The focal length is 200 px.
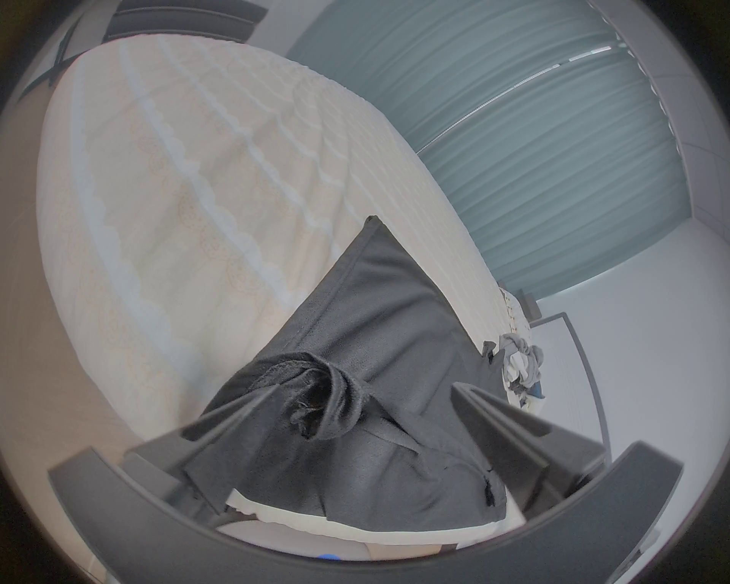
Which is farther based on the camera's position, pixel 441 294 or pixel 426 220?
pixel 426 220

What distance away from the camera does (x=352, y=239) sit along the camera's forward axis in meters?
0.219

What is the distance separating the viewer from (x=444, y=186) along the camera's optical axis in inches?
55.06

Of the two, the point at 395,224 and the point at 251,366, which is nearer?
the point at 251,366

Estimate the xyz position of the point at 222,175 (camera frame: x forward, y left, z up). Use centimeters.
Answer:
(12.5, 11.6, 9.5)

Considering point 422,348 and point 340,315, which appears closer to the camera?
point 340,315

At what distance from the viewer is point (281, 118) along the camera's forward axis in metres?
0.208

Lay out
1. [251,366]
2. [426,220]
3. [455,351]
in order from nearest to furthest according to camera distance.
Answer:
[251,366] → [455,351] → [426,220]

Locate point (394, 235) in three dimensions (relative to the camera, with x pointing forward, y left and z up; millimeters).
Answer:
(303, -46, 88)

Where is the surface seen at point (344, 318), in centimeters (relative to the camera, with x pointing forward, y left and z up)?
(16.0, 1.7, -2.2)

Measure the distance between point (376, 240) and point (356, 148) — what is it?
26.0 cm

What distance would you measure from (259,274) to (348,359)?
9.0 centimetres

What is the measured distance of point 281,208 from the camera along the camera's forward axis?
0.160 m

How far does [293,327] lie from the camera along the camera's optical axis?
12.7cm

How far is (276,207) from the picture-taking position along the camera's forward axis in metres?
0.157

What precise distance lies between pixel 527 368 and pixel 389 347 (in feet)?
2.124

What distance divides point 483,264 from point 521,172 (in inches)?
32.71

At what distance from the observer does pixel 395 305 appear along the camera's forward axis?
221 millimetres

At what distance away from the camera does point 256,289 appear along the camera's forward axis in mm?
121

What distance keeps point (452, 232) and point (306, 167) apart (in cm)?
65.4

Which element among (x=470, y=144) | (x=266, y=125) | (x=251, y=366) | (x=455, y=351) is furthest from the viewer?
(x=470, y=144)

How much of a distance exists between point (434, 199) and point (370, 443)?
0.818m

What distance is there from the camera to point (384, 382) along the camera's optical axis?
16.3cm
